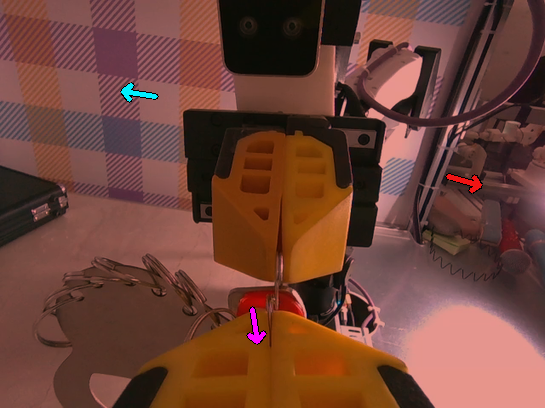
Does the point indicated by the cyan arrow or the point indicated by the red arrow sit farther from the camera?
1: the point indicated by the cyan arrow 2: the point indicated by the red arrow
2

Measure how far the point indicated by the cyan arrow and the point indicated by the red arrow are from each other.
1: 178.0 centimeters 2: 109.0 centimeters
2

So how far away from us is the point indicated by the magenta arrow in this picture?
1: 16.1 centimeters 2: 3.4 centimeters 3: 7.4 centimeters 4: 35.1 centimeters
3

